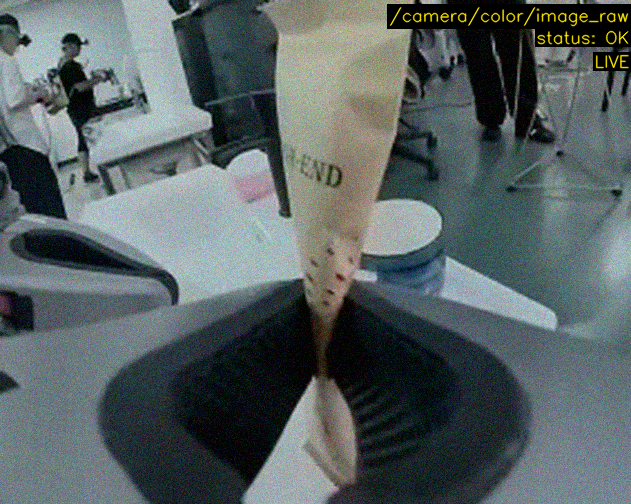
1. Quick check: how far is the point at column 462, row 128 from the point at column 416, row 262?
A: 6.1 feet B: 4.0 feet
A: 6.1 feet
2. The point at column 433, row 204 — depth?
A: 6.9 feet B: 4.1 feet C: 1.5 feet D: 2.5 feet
B: 4.1 feet
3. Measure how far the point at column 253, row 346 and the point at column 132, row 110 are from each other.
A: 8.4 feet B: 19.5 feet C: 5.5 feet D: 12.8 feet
A: 8.4 feet
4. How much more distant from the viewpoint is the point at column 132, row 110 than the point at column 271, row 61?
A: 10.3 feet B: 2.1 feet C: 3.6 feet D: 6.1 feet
B: 2.1 feet
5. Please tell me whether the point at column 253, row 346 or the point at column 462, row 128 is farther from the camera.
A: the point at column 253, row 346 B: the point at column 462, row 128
B: the point at column 462, row 128
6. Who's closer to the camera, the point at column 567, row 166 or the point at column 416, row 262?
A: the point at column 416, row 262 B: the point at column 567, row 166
A: the point at column 416, row 262
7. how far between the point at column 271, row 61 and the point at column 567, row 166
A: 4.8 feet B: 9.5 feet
A: 4.8 feet
